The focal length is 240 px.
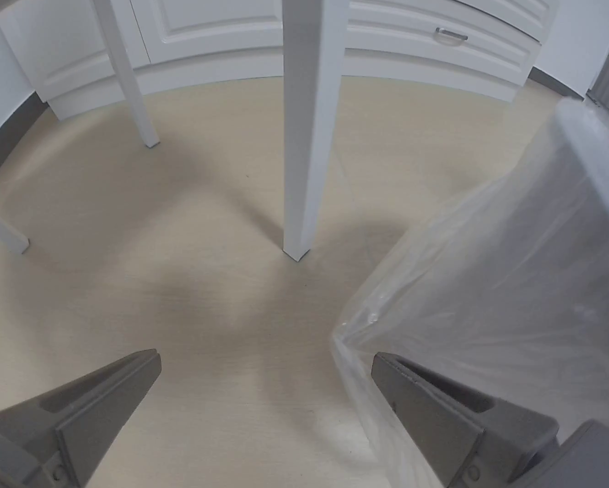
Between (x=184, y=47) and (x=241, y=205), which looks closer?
(x=241, y=205)

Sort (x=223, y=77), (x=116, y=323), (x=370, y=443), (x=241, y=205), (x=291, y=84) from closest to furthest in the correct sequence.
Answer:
(x=291, y=84) → (x=370, y=443) → (x=116, y=323) → (x=241, y=205) → (x=223, y=77)

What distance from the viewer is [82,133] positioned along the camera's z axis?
41.4 centimetres

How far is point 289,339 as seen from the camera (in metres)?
0.244

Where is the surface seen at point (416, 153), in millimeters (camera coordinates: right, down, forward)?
(217, -168, 422)

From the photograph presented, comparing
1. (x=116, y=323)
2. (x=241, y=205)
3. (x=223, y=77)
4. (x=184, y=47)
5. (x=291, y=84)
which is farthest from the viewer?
(x=223, y=77)

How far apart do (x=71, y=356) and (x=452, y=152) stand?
2.383ft

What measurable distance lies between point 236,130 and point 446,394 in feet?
1.573

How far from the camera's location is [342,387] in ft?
0.738

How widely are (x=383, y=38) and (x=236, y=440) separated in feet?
2.711

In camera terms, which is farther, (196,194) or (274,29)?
(274,29)

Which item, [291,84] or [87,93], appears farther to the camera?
[87,93]

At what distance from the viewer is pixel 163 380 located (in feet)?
0.669

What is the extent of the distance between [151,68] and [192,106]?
0.618ft

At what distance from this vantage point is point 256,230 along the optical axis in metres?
0.308

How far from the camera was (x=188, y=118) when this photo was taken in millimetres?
438

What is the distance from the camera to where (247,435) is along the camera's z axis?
0.190m

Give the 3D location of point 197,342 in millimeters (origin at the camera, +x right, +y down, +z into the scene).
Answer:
(-113, 109, 229)

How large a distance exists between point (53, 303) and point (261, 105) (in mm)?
543

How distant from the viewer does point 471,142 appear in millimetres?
473

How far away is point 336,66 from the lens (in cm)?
10.7

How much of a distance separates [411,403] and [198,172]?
0.395 meters

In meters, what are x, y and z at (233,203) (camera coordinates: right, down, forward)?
(-0.101, -0.058, 0.328)
